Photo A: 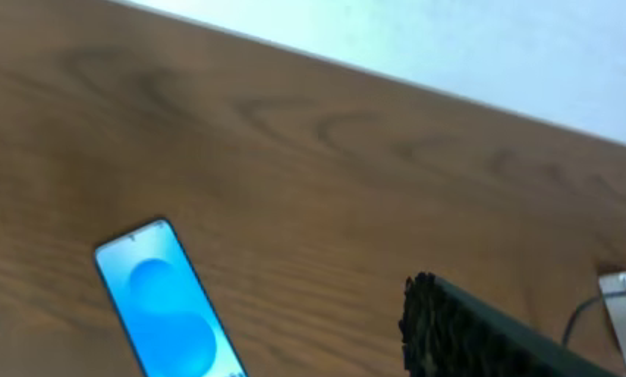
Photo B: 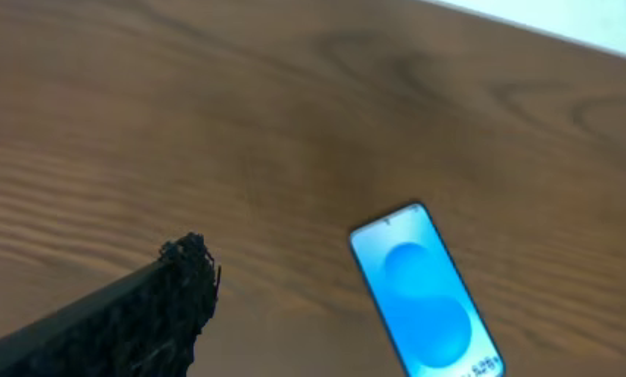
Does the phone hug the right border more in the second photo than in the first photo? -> Yes
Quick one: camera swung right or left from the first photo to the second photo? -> Left
